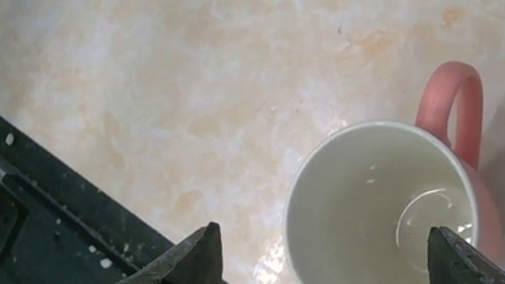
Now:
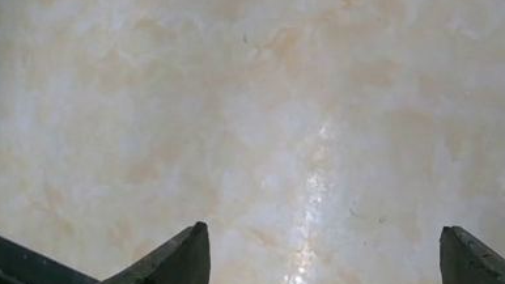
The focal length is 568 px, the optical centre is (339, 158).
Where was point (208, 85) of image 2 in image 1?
[292, 63]
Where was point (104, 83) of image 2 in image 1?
[189, 34]
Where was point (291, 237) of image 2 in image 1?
hidden
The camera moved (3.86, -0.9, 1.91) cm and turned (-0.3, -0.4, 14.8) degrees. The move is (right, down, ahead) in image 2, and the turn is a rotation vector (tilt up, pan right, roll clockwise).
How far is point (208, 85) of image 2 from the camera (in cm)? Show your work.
In image 1: (292, 63)
Lens distortion: small
Without the rotation = (292, 63) rotated by (0.3, 0.4, -14.8) degrees = (273, 75)
Parallax in x = 273 - 208 = 65 px
Pixels from centre = 273 - 339 = -66 px
Depth = (focal length * move right - pixels from centre * move ahead) / parallax = (568 * 3.86 - (-66) * 1.91) / 65 = (2192.48 - (-126.06)) / 65 = 2318.54 / 65 = 35.7 cm
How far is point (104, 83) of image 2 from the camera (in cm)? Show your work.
In image 1: (189, 34)
Lens distortion: small
Without the rotation = (189, 34) rotated by (0.3, 0.4, -14.8) degrees = (166, 73)
Parallax in x = 166 - 104 = 62 px
Pixels from centre = 166 - 339 = -173 px
Depth = (focal length * move right - pixels from centre * move ahead) / parallax = (568 * 3.86 - (-173) * 1.91) / 62 = (2192.48 - (-330.43)) / 62 = 2522.91 / 62 = 40.7 cm
